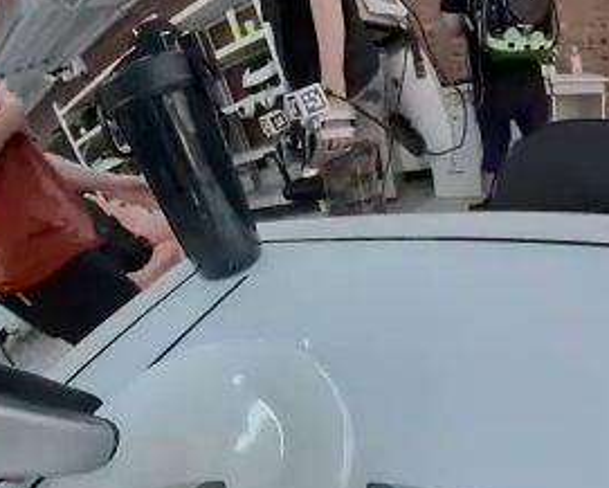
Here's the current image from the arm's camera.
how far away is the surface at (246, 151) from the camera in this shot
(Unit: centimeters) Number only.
341.5
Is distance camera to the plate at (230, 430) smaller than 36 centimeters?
yes
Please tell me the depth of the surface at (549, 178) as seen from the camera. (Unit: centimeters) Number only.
52.2
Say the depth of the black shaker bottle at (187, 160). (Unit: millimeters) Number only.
261
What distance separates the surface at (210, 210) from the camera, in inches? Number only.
11.0
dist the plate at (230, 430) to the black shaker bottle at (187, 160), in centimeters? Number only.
20.1
